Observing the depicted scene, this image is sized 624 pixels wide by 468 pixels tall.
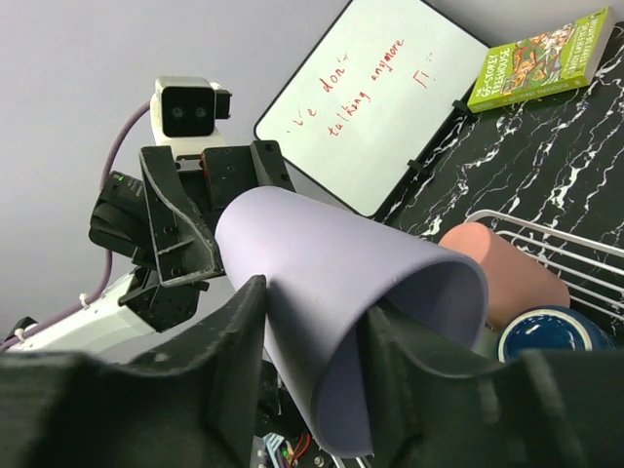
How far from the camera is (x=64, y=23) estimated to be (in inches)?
23.88

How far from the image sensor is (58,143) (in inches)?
25.67

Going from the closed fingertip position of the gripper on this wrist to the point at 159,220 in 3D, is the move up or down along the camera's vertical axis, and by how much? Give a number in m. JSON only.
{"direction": "up", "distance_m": 0.031}

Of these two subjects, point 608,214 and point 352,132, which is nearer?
point 608,214

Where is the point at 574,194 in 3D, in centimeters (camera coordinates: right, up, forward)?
(32.6, 5.5, 47.6)

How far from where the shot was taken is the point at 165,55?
667 millimetres

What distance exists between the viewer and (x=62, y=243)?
696 millimetres

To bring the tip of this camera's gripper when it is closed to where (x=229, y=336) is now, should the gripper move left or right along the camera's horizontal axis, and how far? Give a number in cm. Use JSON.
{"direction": "left", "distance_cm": 1.8}

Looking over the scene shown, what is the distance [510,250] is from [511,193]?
0.782 feet

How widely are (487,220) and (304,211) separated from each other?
1.509ft

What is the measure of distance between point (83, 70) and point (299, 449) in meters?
0.705

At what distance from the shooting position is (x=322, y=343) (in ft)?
0.372

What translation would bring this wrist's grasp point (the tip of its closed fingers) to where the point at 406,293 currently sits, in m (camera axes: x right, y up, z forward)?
(0.039, -0.004, 0.008)

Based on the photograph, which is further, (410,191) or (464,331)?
(410,191)

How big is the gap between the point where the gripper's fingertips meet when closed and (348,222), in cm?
3.0

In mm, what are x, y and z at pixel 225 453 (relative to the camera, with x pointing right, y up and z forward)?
(-18, -44, 77)

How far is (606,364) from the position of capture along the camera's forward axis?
0.109ft

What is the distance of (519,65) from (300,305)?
2.334ft

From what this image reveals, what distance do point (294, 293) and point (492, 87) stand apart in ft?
2.286

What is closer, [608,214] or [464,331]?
[464,331]

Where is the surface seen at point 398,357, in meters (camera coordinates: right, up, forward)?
(0.017, -0.024, 0.077)

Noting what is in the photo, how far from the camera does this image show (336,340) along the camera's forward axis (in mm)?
110

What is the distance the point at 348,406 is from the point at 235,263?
0.277 feet

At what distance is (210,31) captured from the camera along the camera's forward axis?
680 mm

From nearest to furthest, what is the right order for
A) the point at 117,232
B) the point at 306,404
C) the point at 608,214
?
the point at 306,404, the point at 117,232, the point at 608,214

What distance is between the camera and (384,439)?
86 mm

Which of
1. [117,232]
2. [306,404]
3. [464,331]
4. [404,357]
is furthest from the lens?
[117,232]
